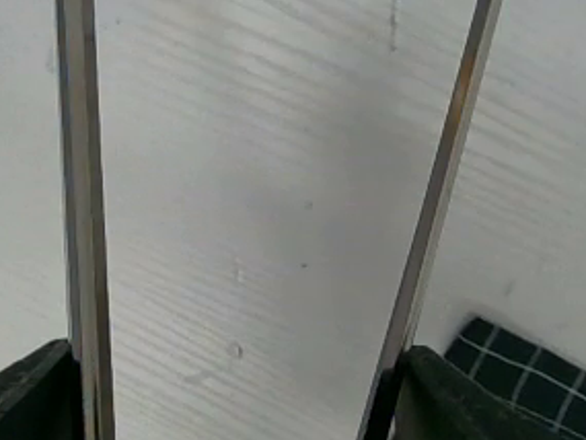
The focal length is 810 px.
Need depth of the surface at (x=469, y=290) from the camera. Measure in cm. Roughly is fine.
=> Approximately 26 cm.
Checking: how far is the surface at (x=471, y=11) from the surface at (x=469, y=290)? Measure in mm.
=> Approximately 86 mm.
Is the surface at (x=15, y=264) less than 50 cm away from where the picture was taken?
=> Yes.
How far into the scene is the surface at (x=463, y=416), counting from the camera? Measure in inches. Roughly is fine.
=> Approximately 4 in.
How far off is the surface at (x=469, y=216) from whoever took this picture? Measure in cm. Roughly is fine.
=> Approximately 25 cm.
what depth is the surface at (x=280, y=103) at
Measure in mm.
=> Approximately 253 mm.
